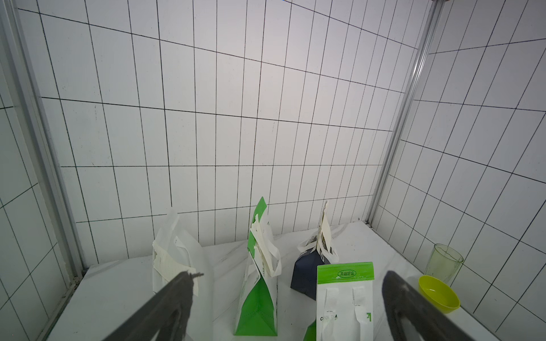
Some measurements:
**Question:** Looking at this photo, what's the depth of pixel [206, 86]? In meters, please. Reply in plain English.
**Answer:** The depth is 0.561 meters.

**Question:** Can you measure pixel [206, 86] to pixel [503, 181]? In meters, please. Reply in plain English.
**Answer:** Approximately 0.942 meters.

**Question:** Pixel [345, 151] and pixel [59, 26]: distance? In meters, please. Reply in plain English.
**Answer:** Around 0.903 meters.

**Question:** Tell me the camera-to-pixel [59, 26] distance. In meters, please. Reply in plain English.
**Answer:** 0.419 meters.

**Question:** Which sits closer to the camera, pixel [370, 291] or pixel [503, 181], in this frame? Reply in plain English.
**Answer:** Going with pixel [370, 291].

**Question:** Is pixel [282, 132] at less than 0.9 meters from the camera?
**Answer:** yep

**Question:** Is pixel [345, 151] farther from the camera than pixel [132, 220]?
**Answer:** yep

